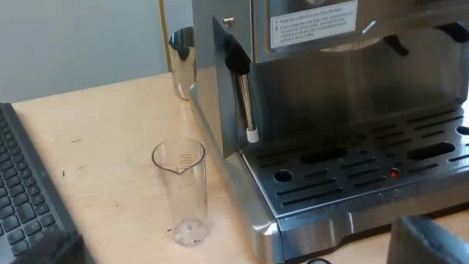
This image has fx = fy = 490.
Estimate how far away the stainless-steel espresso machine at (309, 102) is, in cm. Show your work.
Actual size: about 33.6 cm
Edge pixels: (195, 102), (463, 102)
Size in the image = 463 - 195 = 268 px
Distance from the camera = focal length * actual size / size in the image = 490 * 33.6 / 268 = 61.4 cm
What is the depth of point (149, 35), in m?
1.43
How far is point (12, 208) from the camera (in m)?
0.57
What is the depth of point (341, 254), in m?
0.51
